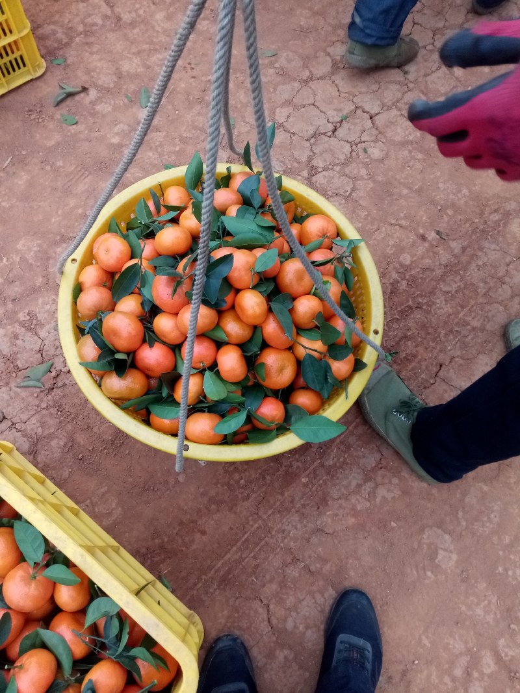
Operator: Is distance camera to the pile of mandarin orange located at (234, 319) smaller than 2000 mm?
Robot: yes
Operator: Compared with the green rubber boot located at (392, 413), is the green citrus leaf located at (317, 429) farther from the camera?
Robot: no
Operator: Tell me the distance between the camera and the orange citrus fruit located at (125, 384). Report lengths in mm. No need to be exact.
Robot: roughly 817 mm
